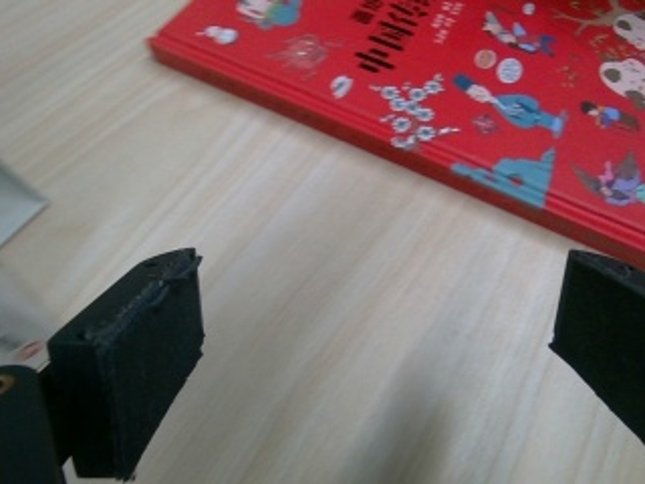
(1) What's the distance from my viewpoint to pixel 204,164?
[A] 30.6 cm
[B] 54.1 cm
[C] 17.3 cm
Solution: C
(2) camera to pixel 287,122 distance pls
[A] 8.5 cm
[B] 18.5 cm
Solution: B
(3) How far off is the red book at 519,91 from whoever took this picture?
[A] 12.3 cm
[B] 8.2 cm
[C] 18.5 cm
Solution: C
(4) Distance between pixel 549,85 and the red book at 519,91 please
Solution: 1.6 cm
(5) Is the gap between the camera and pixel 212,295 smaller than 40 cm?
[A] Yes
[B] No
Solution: A
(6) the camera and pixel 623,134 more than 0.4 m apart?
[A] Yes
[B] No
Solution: B
